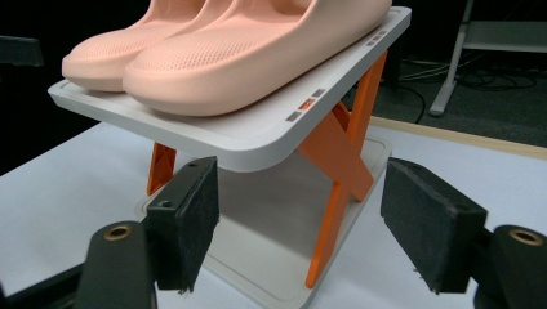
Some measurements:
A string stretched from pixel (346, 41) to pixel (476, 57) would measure 206.6 centimetres.
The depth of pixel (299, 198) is 32.0 centimetres.
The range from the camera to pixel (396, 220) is 8.7 centimetres.
